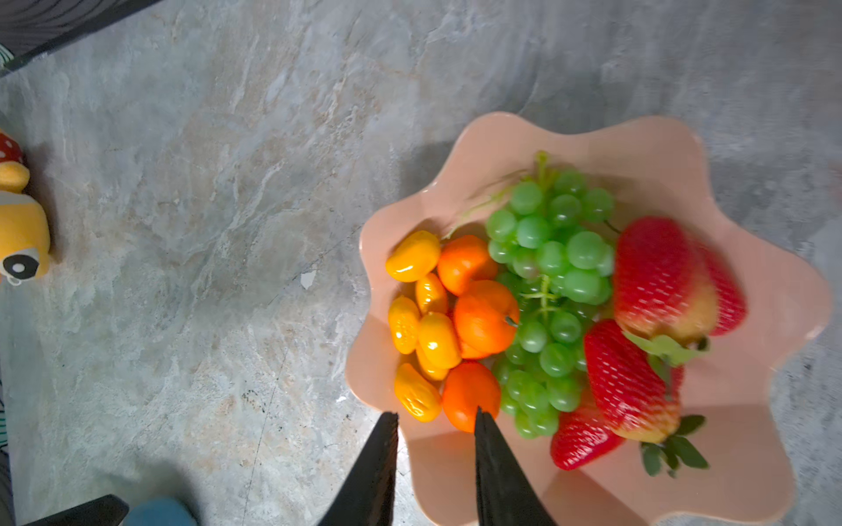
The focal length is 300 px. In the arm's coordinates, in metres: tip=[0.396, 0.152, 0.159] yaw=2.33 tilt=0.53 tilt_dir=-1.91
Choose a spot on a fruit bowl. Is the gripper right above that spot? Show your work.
Fruit bowl: pixel (641, 158)
Going straight down, the gripper lands at: (468, 348)
Gap right in the image ≈ 0.096 m
Gap up in the image ≈ 0.106 m
Image right, in the arm's axes = (cos(yaw), sin(yaw)) = (cos(2.33), sin(2.33)) = (-0.688, 0.725)
Image up, in the arm's axes = (-sin(yaw), cos(yaw)) = (-0.725, -0.688)
Move = gap right · image right + gap up · image up = 0.096 · (-0.688, 0.725) + 0.106 · (-0.725, -0.688) = (-0.143, -0.003) m
Target = tip + move = (0.396, 0.152) + (-0.143, -0.003) = (0.253, 0.149) m
Distance to move = √((-0.143)² + (-0.003)²) = 0.143 m
Lined up (within 0.02 m)? 0.143 ≥ 0.02, so no
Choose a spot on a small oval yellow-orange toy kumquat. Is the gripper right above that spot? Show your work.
Small oval yellow-orange toy kumquat: pixel (416, 393)
Going straight down, the gripper lands at: (468, 348)
Gap right in the image ≈ -0.037 m
Gap up in the image ≈ -0.034 m
Image right, in the arm's axes = (cos(yaw), sin(yaw)) = (cos(2.33), sin(2.33)) = (-0.688, 0.725)
Image up, in the arm's axes = (-sin(yaw), cos(yaw)) = (-0.725, -0.688)
Move = gap right · image right + gap up · image up = -0.037 · (-0.688, 0.725) + (-0.034) · (-0.725, -0.688) = (0.050, -0.003) m
Target = tip + move = (0.396, 0.152) + (0.050, -0.003) = (0.446, 0.149) m
Distance to move = √(0.050² + (-0.003)²) = 0.050 m
Lined up (within 0.02 m)? 0.050 ≥ 0.02, so no
